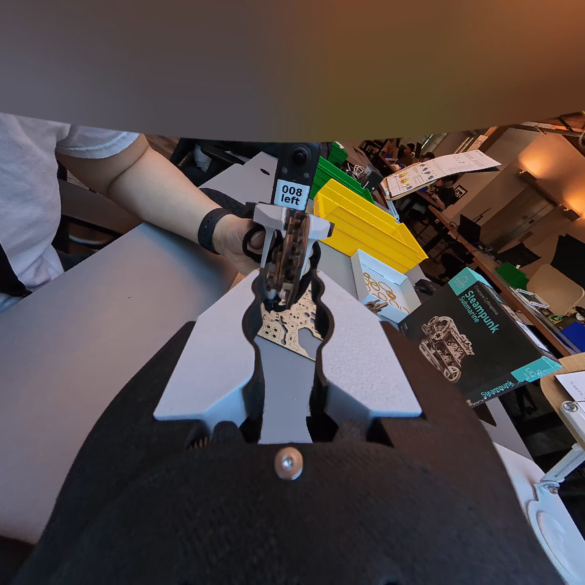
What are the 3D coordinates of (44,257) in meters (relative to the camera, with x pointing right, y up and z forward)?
(-0.260, 0.036, 0.258)

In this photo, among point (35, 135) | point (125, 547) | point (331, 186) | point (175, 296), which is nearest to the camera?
point (125, 547)

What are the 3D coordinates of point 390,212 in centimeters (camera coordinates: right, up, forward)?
(55.9, 45.5, 139.6)

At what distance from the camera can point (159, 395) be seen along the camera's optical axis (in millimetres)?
67

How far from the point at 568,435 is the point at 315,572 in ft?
9.917

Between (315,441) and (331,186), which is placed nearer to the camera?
(315,441)

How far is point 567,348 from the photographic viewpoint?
133.4 centimetres

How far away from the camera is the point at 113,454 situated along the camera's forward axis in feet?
0.181

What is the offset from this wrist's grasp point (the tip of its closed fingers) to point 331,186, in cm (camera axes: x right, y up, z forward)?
(11.6, 29.9, 56.8)

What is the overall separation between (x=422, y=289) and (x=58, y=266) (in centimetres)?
77.1

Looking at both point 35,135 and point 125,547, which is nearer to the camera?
point 125,547

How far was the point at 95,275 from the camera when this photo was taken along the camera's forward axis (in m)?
0.266

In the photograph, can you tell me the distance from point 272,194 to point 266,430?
26.2 centimetres

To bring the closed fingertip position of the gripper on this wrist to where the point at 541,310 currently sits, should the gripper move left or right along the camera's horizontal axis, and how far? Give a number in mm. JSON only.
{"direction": "right", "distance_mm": 1776}

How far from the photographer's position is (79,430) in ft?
0.590

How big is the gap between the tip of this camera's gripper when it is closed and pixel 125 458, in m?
0.116

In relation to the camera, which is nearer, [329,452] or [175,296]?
[329,452]

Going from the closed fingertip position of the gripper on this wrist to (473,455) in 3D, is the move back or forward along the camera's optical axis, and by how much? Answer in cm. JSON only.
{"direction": "back", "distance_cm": 9.8}

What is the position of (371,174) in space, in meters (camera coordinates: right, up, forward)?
(0.389, 0.580, 1.206)

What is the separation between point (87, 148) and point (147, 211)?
0.086 meters

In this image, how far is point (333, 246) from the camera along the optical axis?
24.78 inches

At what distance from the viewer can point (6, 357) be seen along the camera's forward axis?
0.612ft

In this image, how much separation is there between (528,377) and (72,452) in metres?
0.451

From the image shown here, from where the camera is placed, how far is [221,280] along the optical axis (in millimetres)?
354

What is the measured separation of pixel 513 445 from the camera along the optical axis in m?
0.435

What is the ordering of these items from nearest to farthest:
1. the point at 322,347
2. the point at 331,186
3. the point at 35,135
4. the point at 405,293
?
the point at 322,347
the point at 35,135
the point at 405,293
the point at 331,186

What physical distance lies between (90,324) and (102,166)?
0.219 metres
